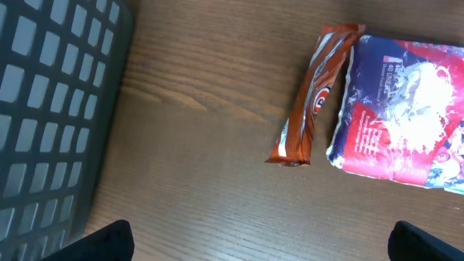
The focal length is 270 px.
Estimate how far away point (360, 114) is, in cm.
24.9
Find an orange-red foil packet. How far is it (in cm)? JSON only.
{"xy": [292, 152], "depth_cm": 26.8}
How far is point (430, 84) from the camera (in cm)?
23.9
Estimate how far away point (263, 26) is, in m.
0.330
